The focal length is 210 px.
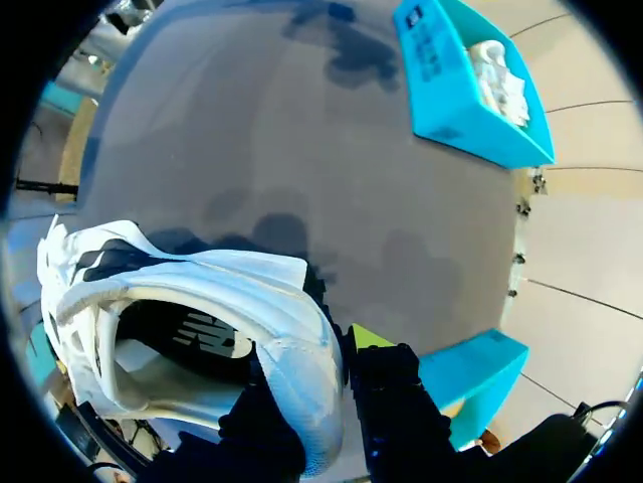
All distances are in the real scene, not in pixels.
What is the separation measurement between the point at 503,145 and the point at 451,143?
0.325 ft

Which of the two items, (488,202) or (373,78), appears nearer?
(373,78)

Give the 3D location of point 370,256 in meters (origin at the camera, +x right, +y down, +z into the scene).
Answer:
(0.049, 0.012, 0.299)

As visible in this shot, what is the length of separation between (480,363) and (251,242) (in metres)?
0.46

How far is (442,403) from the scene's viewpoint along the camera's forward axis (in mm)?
226

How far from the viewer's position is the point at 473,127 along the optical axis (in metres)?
0.21

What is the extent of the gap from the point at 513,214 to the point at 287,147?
1.702 ft

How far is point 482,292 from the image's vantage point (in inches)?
14.91

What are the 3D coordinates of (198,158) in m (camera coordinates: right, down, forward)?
(-0.186, -0.120, 0.223)

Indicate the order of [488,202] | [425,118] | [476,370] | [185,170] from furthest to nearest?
[488,202] > [476,370] > [425,118] > [185,170]

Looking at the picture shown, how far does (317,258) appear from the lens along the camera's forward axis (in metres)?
0.28

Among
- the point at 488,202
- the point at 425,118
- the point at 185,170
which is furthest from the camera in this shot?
the point at 488,202

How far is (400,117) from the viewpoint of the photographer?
0.28 m

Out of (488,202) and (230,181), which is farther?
(488,202)

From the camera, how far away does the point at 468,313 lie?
37.6 cm

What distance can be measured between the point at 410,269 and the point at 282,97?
323 millimetres

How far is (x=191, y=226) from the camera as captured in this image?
235 millimetres

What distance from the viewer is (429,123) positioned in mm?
246

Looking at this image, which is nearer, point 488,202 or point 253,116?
point 253,116

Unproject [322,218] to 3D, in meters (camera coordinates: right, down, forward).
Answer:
(-0.018, -0.037, 0.276)

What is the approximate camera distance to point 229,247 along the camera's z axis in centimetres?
25.3

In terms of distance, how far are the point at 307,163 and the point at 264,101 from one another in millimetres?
117

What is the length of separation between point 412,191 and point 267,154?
0.707 ft
